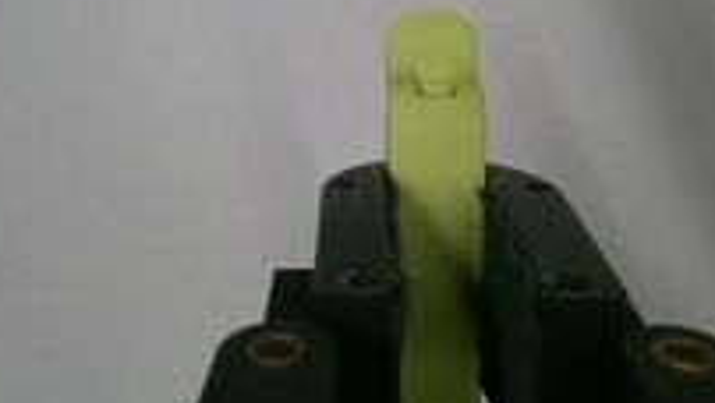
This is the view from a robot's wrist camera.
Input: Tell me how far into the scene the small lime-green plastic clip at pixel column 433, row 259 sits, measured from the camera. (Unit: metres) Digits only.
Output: 0.094
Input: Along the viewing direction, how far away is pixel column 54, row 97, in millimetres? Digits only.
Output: 192
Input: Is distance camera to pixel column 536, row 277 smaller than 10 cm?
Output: yes
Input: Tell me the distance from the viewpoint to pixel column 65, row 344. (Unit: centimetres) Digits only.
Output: 17.8
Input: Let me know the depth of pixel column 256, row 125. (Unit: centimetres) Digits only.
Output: 18.5
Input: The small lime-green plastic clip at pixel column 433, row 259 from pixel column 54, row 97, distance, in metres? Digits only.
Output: 0.134
